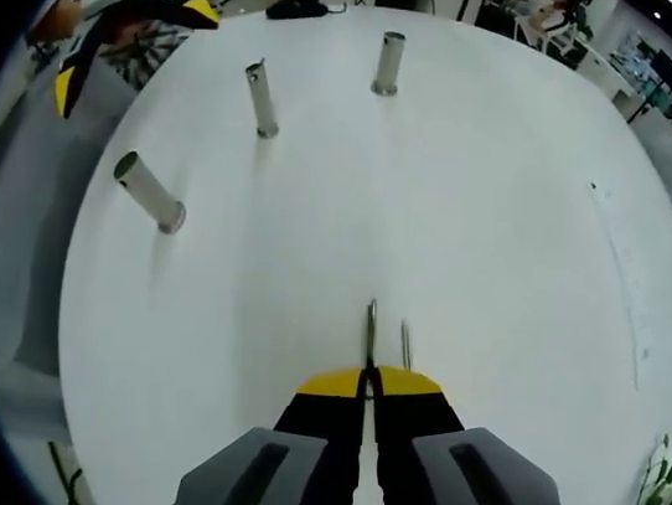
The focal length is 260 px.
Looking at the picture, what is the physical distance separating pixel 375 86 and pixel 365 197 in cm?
13.7

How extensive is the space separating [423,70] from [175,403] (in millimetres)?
393

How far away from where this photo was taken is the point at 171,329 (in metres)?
0.138

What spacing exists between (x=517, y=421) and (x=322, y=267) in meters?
0.168

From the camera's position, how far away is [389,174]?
0.182m

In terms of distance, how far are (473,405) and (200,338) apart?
169 mm

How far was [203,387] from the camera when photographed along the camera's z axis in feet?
0.414

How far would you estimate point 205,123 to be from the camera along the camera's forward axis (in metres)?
0.203

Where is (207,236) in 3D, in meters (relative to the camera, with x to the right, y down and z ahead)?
(-0.086, -0.011, 0.161)

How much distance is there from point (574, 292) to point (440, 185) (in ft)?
0.488

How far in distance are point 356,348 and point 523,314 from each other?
11.8 centimetres

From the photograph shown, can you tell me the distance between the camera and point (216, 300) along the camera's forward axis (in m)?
0.146

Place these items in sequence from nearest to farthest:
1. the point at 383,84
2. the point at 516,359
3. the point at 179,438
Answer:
1. the point at 179,438
2. the point at 516,359
3. the point at 383,84

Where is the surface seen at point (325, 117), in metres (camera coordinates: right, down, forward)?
(-0.011, -0.115, 0.204)

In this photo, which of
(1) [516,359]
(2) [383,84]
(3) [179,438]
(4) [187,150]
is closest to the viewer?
(3) [179,438]

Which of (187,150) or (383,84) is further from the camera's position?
(383,84)

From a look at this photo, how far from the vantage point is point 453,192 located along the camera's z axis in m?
0.177

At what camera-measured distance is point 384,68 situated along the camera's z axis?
19.4 cm

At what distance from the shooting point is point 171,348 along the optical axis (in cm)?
13.3

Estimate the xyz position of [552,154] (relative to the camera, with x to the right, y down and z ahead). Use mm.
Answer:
(243, -114, 208)

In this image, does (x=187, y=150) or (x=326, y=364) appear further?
(x=187, y=150)

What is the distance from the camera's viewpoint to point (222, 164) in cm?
18.4

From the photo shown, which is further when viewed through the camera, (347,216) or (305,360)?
(347,216)
